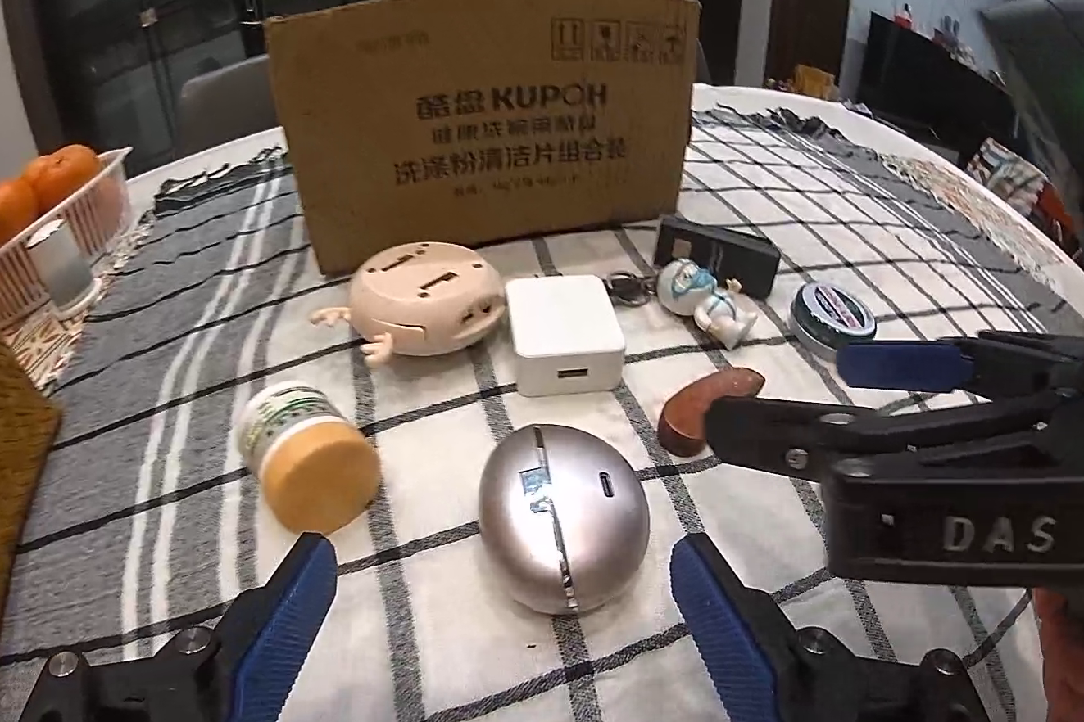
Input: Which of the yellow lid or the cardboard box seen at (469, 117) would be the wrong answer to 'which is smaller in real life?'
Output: the cardboard box
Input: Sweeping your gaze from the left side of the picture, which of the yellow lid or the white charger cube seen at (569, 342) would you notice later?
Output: the white charger cube
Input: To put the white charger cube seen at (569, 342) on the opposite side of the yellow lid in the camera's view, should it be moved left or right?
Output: left
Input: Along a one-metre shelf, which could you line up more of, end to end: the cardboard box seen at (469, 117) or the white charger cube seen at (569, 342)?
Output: the white charger cube
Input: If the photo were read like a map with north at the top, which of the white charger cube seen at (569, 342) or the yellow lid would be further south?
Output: the yellow lid
